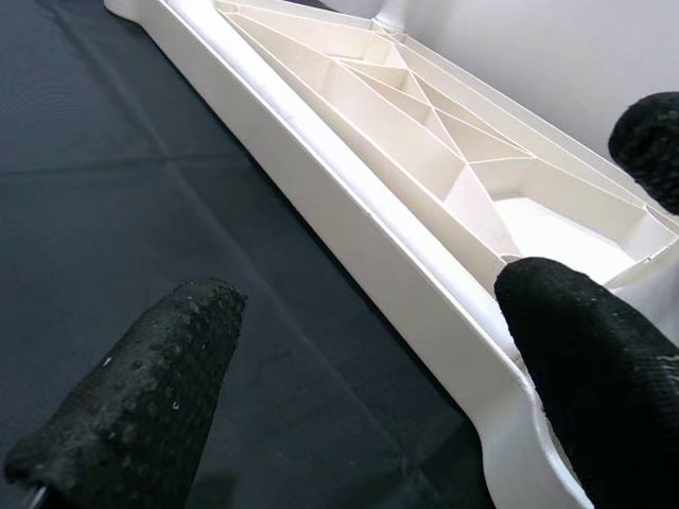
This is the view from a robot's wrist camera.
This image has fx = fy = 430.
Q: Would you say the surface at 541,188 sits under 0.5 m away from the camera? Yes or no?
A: yes
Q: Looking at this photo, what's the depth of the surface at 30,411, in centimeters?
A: 12.2 cm
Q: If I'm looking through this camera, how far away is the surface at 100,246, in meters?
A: 0.175 m
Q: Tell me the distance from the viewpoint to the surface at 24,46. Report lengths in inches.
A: 11.0 in
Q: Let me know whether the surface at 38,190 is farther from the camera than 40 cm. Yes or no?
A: no
